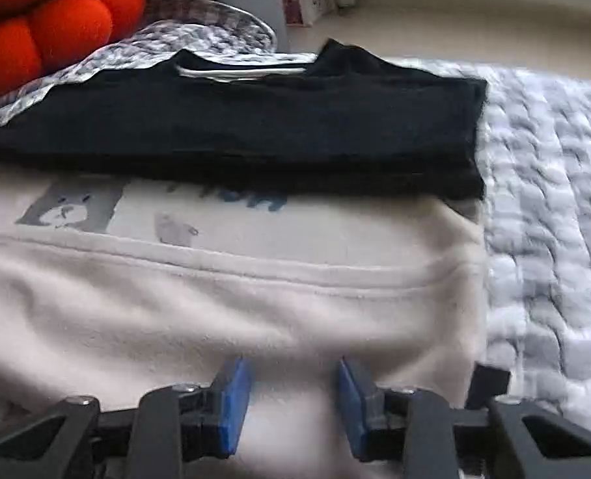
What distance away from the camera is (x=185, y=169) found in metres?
0.28

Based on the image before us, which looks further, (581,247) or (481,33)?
(481,33)

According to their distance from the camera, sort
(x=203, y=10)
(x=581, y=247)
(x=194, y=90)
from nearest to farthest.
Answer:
(x=581, y=247) < (x=194, y=90) < (x=203, y=10)

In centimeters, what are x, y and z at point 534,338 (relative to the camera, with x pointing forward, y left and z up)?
(16.9, -9.2, -3.8)

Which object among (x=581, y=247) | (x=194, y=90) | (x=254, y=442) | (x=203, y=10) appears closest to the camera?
(x=254, y=442)

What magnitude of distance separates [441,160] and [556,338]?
0.340ft

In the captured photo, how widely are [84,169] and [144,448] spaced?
27.6 centimetres

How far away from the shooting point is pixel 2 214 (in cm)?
28.8

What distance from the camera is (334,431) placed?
134 mm

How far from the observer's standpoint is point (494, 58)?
4.668 feet

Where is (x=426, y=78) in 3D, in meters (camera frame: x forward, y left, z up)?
(0.326, -0.094, 0.116)

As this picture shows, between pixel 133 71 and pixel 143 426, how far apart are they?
16.34 inches

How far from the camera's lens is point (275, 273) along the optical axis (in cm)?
20.4

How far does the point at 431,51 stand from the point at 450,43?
0.364 feet

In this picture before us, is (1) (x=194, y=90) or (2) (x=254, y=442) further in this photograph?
(1) (x=194, y=90)

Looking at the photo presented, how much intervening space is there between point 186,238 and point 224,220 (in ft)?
0.07

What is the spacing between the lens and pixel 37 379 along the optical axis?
0.17 metres

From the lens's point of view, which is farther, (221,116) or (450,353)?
(221,116)

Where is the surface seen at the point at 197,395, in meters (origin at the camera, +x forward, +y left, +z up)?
(0.098, 0.021, -0.033)

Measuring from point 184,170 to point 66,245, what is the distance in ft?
0.27

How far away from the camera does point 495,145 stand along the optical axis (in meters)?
0.27

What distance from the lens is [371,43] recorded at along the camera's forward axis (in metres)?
1.61

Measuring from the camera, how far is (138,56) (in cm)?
55.8
